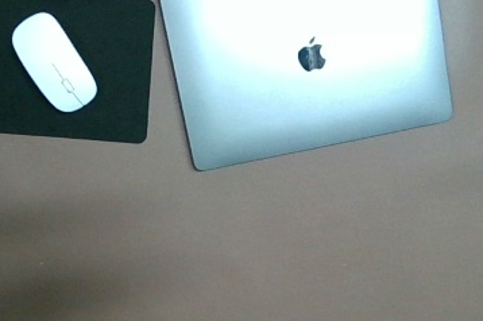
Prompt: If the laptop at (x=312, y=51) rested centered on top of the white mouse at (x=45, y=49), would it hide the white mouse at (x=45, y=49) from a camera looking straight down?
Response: yes

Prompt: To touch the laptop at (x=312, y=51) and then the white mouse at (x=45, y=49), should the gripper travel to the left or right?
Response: left

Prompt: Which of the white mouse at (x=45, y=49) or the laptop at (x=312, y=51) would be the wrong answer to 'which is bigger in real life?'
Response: the white mouse

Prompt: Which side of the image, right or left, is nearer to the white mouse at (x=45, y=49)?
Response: left

